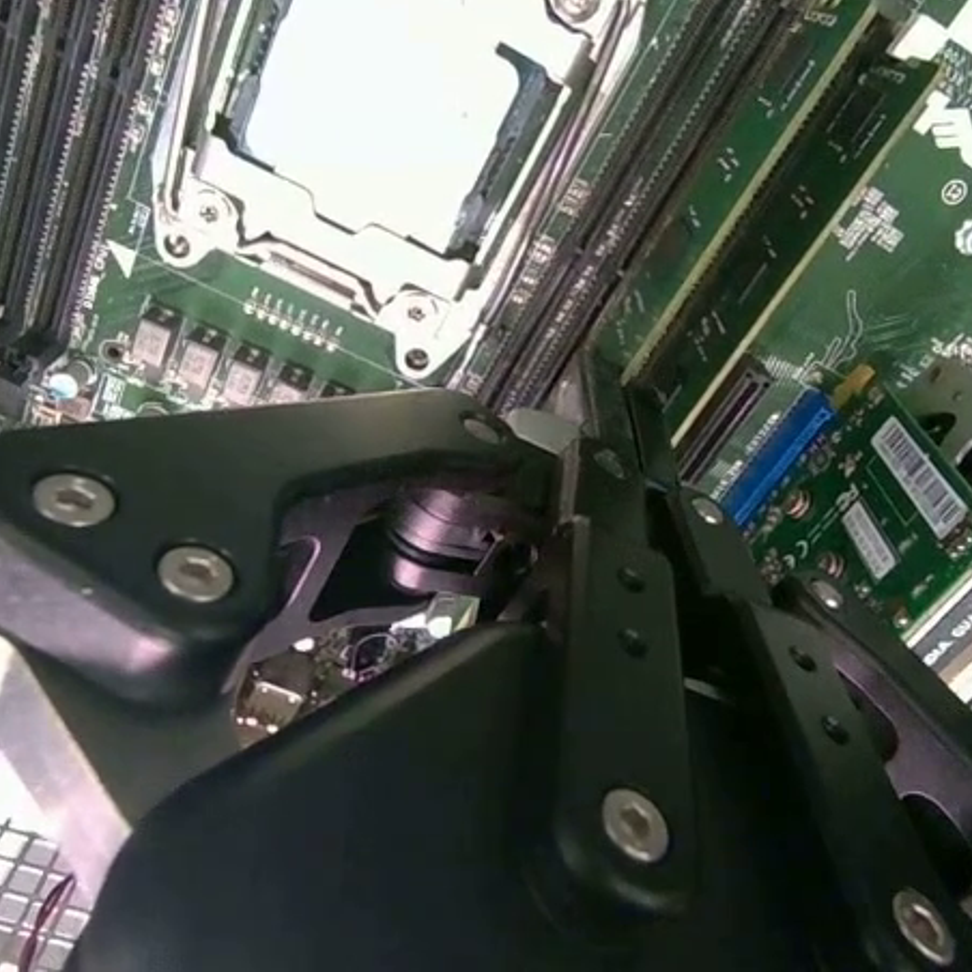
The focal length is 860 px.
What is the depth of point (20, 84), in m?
0.163
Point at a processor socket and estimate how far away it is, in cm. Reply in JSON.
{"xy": [375, 102], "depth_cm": 16.0}
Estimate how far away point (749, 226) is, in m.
0.175
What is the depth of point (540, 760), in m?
0.069
